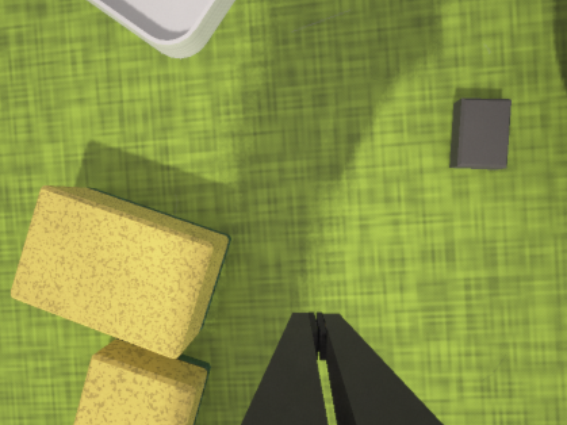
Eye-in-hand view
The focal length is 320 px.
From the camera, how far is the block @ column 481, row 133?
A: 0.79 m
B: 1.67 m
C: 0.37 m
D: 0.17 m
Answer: D
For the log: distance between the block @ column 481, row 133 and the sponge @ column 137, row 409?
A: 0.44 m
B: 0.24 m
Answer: B
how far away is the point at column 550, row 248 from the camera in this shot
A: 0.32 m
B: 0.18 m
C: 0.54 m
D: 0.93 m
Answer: B
